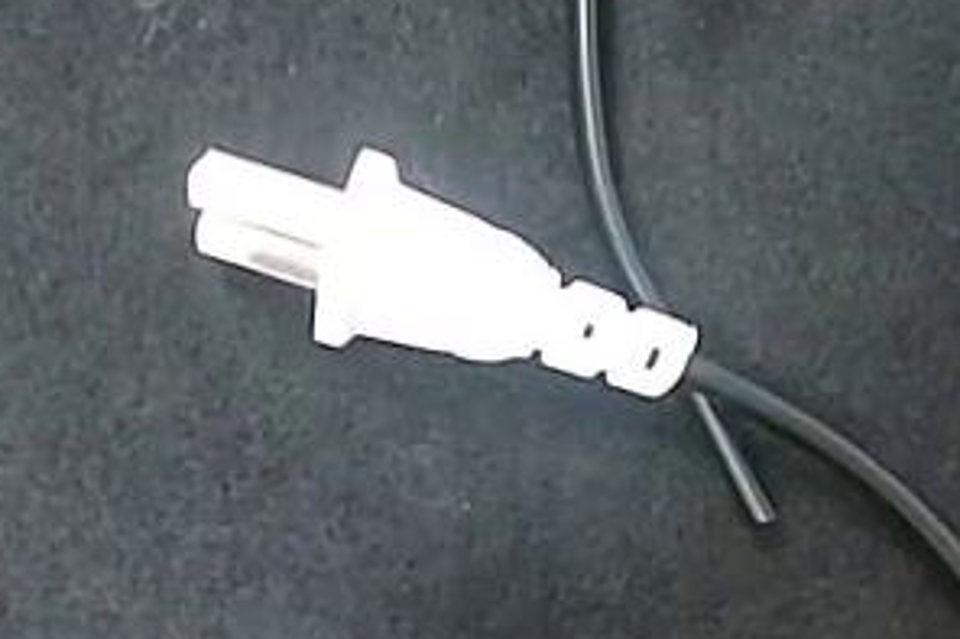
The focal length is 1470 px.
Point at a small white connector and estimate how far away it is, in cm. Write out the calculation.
Location: (400, 264)
Edges: (199, 162), (587, 379)
Size in pixels = sqrt((587 - 199)**2 + (379 - 162)**2) = 445 px
Physical size ~ 4.6 cm
Distance from the camera = focal length * physical size / size in pixels = 1470 * 4.6 / 445 = 15.2 cm
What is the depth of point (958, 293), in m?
0.164
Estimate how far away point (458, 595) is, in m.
0.162
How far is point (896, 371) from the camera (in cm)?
16.4
